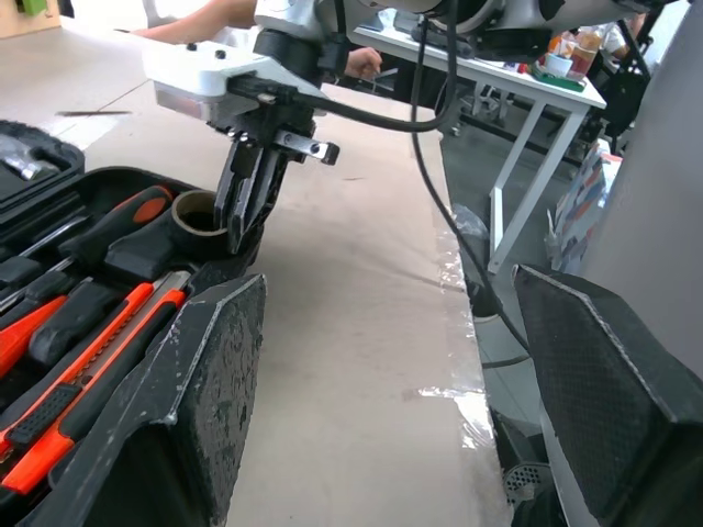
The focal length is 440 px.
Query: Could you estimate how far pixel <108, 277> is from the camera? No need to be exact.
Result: Roughly 26 cm
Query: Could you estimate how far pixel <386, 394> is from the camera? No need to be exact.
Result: Roughly 25 cm
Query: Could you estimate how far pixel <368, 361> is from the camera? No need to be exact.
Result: Roughly 27 cm
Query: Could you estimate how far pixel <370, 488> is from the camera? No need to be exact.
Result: Roughly 21 cm
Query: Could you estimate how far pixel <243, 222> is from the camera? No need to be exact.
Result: Roughly 27 cm
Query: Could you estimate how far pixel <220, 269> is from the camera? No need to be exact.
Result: Roughly 27 cm
